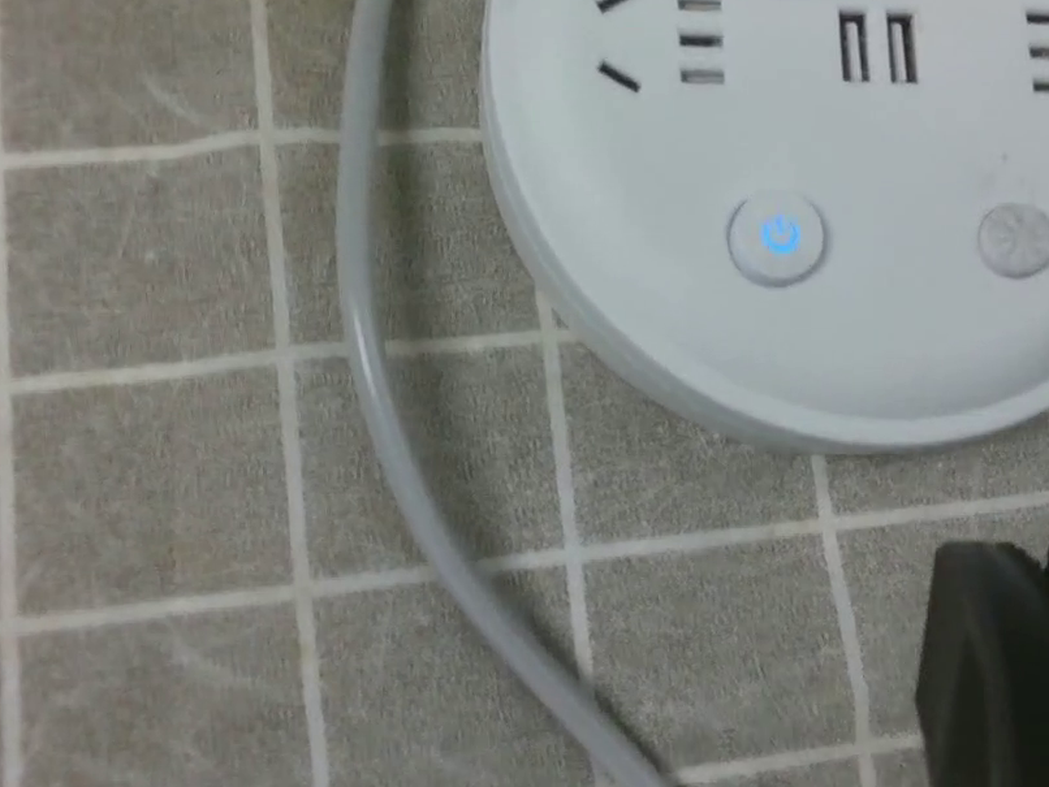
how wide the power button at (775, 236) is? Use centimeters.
1.6 cm
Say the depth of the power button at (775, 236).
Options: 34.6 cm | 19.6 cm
19.6 cm
